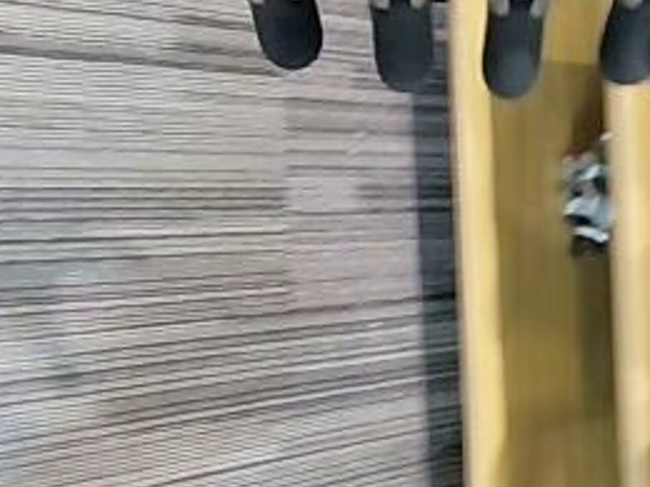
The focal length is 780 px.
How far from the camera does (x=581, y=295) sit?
71.2 cm

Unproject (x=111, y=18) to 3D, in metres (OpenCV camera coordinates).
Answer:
(-0.158, -0.174, 0.652)

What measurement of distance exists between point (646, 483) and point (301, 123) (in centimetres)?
41.8

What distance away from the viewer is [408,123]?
0.76 meters

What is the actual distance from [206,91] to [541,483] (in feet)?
1.48

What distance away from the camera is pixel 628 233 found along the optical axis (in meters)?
0.50

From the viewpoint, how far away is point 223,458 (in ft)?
2.27

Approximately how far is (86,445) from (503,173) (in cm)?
39.0

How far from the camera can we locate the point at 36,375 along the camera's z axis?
639 mm

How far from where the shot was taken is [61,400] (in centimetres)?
64.4

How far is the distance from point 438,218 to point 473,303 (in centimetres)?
12.4

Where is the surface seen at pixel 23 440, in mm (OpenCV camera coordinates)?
(-205, 140, 635)

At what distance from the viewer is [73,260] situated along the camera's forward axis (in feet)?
2.12

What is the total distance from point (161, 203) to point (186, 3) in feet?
0.54

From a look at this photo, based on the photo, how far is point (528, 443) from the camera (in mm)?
688

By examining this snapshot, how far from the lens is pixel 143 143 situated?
0.66 metres

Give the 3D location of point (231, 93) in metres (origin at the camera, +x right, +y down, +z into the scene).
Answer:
(-0.075, -0.126, 0.690)

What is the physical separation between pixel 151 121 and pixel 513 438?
1.325 feet
